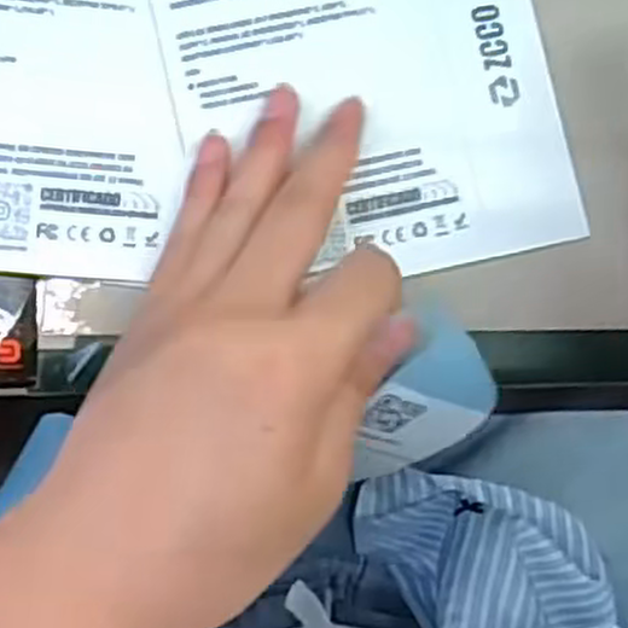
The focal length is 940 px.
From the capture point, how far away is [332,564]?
1.357 feet

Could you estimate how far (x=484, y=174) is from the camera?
276mm

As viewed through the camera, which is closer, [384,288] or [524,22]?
[384,288]

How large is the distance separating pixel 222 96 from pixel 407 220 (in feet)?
0.210

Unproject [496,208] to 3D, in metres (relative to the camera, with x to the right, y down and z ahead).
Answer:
(0.053, -0.031, 0.276)

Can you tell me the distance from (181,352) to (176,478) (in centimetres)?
3.1

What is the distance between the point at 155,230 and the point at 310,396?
0.081 meters

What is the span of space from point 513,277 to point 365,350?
0.071 metres

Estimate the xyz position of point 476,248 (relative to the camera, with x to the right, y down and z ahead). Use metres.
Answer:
(0.047, -0.019, 0.274)

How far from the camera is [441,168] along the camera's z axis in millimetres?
275

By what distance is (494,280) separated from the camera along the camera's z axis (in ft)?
0.916

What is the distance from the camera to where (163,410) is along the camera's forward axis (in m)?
0.209

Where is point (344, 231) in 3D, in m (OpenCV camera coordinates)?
(0.009, -0.024, 0.270)

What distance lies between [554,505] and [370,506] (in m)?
0.079

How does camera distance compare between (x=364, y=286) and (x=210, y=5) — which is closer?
(x=364, y=286)

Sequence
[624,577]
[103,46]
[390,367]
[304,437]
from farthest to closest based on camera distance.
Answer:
[624,577]
[103,46]
[390,367]
[304,437]

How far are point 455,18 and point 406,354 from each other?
0.107 meters

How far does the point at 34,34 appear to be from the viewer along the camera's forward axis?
264 mm

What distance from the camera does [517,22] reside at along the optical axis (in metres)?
0.282

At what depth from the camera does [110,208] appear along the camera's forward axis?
0.865 feet

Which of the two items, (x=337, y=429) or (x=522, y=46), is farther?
(x=522, y=46)

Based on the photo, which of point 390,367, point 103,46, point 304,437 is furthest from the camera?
point 103,46

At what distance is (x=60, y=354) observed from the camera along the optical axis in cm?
26.7
